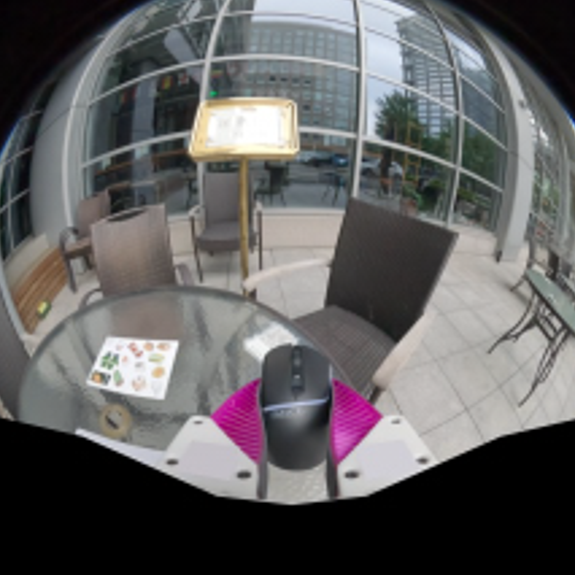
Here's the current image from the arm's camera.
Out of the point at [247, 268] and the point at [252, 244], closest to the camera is the point at [247, 268].
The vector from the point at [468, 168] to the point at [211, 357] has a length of 430cm.
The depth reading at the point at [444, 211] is 301cm.
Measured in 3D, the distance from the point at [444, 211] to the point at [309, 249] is 235cm.
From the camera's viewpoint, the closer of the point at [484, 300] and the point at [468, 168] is the point at [484, 300].
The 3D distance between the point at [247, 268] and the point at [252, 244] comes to 92cm.
